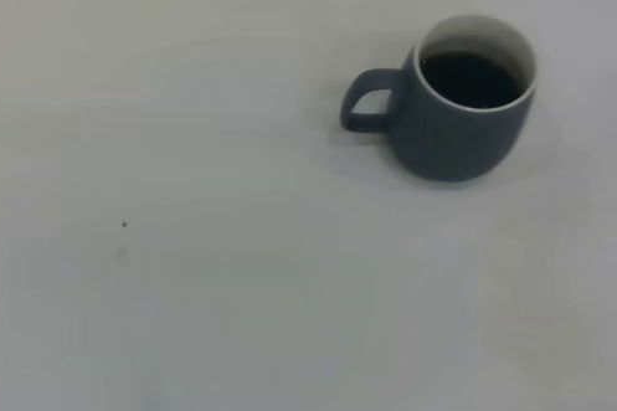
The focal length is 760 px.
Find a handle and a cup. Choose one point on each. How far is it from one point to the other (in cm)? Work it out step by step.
Handle: at (373, 80), depth ≈ 51.4 cm
Cup: at (447, 126), depth ≈ 49.5 cm
Gap in the image plane ≈ 5.7 cm
Depth gap = 51.4 − 49.5 = 1.9 cm
Distance = √(gap in the image plane² + depth gap²) = √(5.7² + 1.9²) = 6.0 cm
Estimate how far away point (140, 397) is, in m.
0.509
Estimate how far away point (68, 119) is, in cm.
59.5
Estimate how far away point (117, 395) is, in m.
0.510
